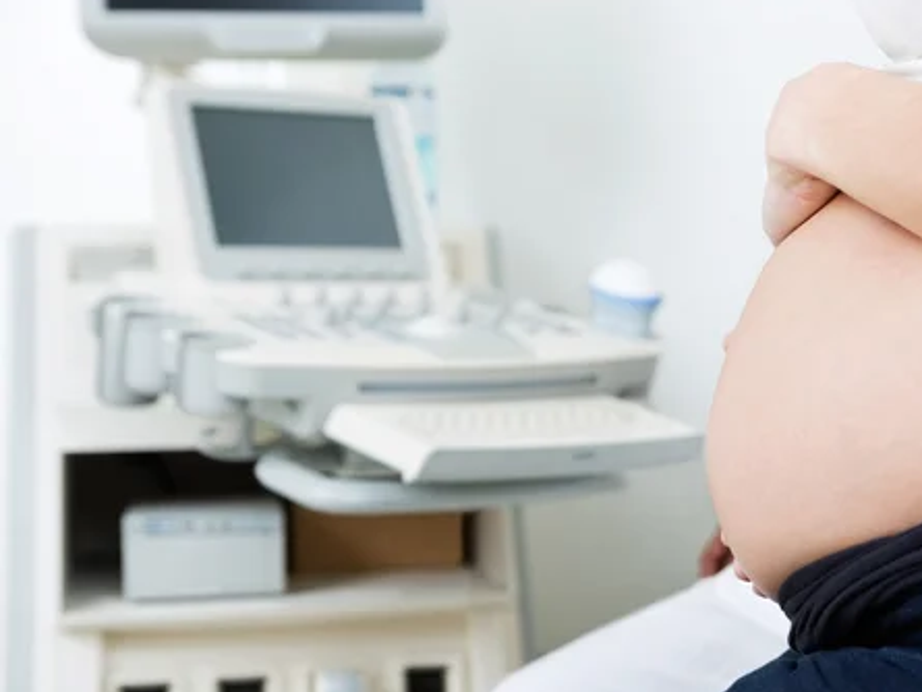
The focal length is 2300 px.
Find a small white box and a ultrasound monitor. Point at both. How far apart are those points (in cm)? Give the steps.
Small white box: pixel (204, 550), depth ≈ 203.2 cm
Ultrasound monitor: pixel (299, 187), depth ≈ 209.4 cm
Offset across the image ≈ 33.4 cm
Depth offset = 209.4 - 203.2 = 6.2 cm
Distance = √(offset across the image² + depth offset²) = √(33.4² + 6.2²) = 34.0 cm
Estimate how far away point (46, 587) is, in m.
2.005
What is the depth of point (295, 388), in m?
1.760
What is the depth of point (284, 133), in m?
2.099
